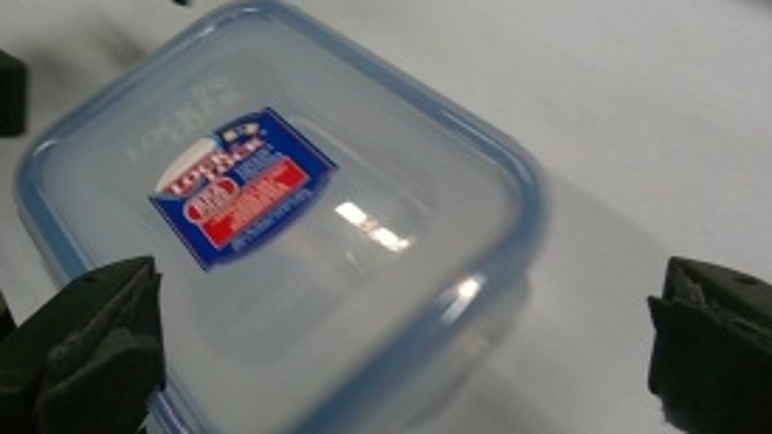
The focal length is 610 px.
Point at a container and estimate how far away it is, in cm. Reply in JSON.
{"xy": [280, 224], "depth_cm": 13.2}
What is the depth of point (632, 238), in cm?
16.8
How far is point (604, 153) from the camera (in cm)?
18.4
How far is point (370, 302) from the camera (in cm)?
12.0
